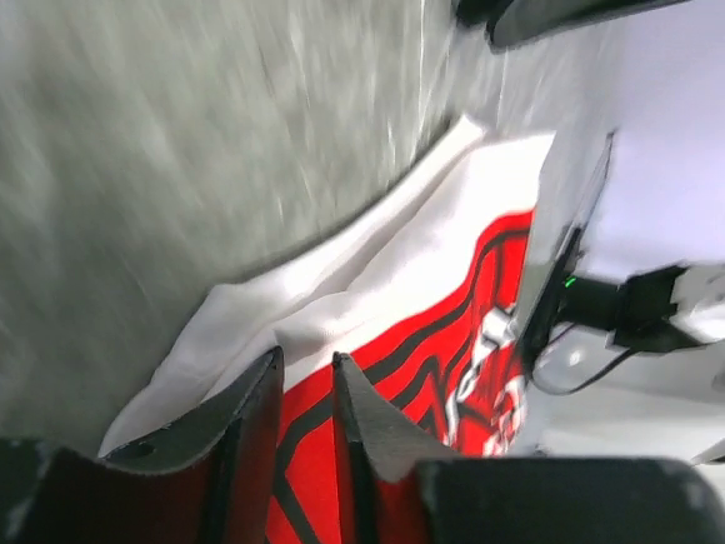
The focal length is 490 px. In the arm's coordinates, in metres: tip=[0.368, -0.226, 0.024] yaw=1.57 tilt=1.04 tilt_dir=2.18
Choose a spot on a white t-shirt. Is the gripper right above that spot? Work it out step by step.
White t-shirt: pixel (413, 300)
Spot straight below the gripper: (283, 354)
Error right in the picture ~ 0.074 m
Error up in the picture ~ -0.003 m
Picture right, in the arm's axes = (cos(yaw), sin(yaw)) = (cos(1.57), sin(1.57)) = (0.001, 1.000)
Picture up, in the arm's axes = (-sin(yaw), cos(yaw)) = (-1.000, 0.001)
Move = error right * picture right + error up * picture up = 0.074 * (0.001, 1.000) + (-0.003) * (-1.000, 0.001) = (0.003, 0.074) m
Goal = tip + move = (0.368, -0.226) + (0.003, 0.074) = (0.371, -0.152) m
Distance to move = sqrt(0.003**2 + 0.074**2) = 0.074 m
Lined up (within 0.02 m)? 0.074 >= 0.02, so no
